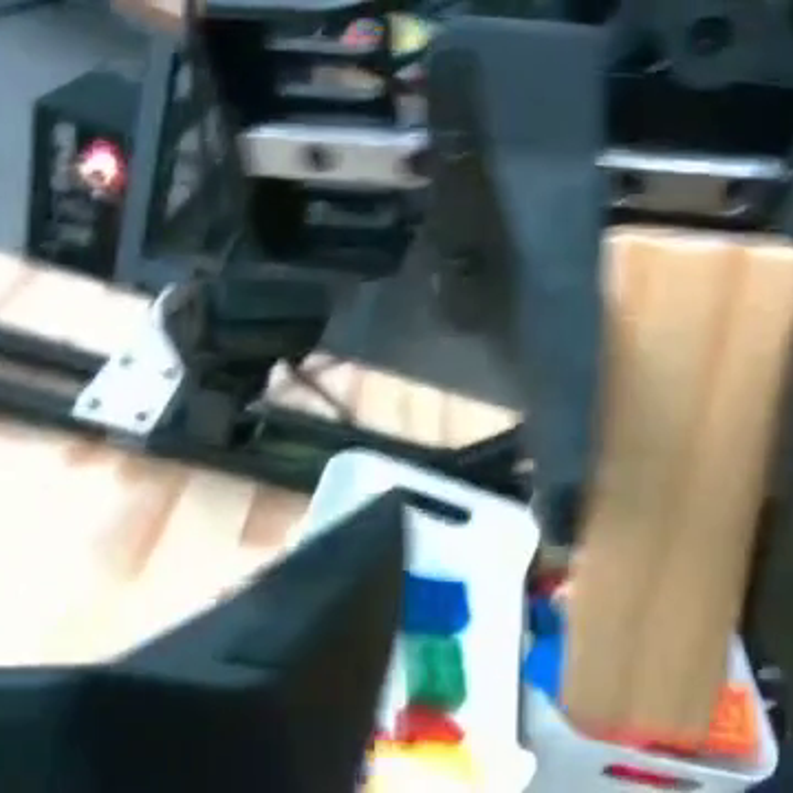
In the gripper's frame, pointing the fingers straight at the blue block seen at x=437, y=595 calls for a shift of 55 mm to the left and 220 mm down.
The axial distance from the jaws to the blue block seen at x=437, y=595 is 297 mm.
